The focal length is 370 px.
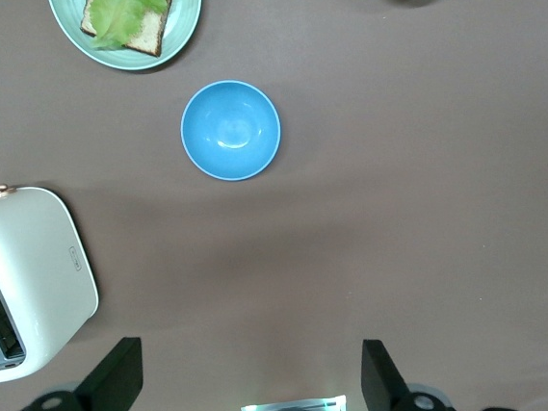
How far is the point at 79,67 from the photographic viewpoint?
0.532 m

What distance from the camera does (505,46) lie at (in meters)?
0.531

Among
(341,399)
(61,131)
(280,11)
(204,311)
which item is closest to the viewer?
(280,11)

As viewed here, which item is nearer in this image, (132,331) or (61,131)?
(61,131)

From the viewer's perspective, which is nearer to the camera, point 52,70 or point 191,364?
point 52,70

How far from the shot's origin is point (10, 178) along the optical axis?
0.573 metres

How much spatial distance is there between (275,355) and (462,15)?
614 mm

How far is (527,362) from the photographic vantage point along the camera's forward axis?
67.7 cm

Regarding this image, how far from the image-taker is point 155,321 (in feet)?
2.107

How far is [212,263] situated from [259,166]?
189mm

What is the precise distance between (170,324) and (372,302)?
13.75 inches

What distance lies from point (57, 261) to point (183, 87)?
1.001ft

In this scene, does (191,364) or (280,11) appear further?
(191,364)

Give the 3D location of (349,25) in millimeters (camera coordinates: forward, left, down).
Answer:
(522, -106, -253)

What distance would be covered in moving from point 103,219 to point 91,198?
38mm

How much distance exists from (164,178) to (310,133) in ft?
0.769

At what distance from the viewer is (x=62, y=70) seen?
0.532 metres

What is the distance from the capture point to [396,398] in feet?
0.365

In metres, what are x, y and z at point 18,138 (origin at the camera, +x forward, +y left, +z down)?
(0.557, 0.381, -0.101)

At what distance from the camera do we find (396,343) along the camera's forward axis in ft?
2.169

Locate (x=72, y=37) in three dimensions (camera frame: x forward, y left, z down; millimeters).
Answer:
(498, 269, -225)

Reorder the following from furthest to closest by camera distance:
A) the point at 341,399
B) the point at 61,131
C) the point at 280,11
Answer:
1. the point at 341,399
2. the point at 61,131
3. the point at 280,11

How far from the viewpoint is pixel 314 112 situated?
55.3 cm
